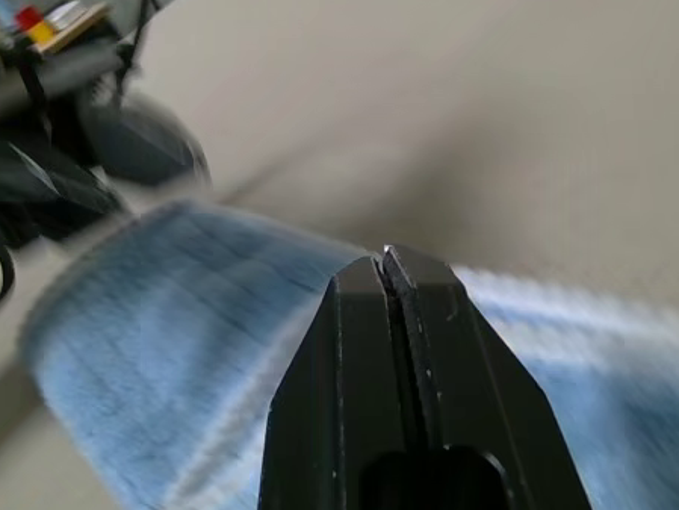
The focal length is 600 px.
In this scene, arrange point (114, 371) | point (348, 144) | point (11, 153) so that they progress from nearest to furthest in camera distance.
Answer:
point (11, 153), point (114, 371), point (348, 144)

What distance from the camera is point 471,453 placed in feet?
0.198

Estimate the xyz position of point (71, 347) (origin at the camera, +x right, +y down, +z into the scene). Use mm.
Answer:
(-106, 36, 234)

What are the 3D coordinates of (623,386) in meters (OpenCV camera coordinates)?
(0.063, 0.029, 0.133)

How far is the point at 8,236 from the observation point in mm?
181

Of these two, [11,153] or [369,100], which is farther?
[369,100]

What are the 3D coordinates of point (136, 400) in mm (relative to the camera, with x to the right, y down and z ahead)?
(-68, 49, 201)

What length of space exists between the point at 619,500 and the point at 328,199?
0.168 m

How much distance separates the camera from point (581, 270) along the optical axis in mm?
175

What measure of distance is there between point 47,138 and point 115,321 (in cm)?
7.9

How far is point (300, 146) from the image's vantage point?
1.009 ft

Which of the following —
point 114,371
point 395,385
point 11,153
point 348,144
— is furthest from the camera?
point 348,144

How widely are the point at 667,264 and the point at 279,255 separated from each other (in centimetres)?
12.5

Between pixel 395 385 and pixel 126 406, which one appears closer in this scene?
pixel 395 385

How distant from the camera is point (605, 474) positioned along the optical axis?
12.0 centimetres

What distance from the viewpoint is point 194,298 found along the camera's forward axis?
0.221 m

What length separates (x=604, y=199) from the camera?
191mm

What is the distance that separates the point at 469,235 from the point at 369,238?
0.039m

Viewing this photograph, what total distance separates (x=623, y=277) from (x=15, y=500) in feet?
0.710

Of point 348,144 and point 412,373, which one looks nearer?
point 412,373

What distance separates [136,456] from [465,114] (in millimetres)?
188

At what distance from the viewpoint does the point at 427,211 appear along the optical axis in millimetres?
224

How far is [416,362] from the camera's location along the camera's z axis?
0.069m
